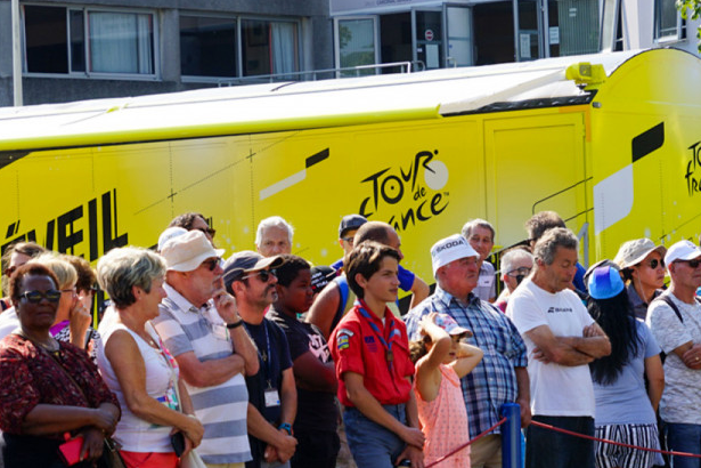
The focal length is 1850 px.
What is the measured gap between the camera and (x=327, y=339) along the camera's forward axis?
33.7ft

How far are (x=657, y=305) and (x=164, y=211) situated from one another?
714cm

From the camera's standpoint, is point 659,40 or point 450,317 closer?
point 450,317

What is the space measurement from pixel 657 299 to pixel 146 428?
3996 mm

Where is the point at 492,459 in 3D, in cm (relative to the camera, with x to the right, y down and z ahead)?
(79, 125, 1033)

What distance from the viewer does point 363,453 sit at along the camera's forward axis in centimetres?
933

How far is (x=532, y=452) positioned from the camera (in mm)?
10432

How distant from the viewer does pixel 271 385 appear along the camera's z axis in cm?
927

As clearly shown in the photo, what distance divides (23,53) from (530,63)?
2176cm

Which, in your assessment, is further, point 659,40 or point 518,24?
point 518,24

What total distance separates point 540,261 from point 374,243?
1.36 meters

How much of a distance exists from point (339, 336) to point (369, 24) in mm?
32300

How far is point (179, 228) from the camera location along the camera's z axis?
9670mm

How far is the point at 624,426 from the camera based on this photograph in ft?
35.4

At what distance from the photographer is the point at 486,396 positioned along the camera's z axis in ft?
33.5

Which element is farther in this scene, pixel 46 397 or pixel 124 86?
pixel 124 86

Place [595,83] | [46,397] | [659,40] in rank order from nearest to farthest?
[46,397], [595,83], [659,40]

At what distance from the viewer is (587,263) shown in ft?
48.2

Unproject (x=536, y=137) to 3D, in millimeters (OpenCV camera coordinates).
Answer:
(1491, -774, 14902)

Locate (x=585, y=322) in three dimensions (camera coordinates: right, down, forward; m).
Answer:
(1.32, 0.50, 10.46)

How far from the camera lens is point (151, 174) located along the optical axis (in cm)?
1755

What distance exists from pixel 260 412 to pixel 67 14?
95.7 ft

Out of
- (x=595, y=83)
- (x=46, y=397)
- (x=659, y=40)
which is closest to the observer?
(x=46, y=397)
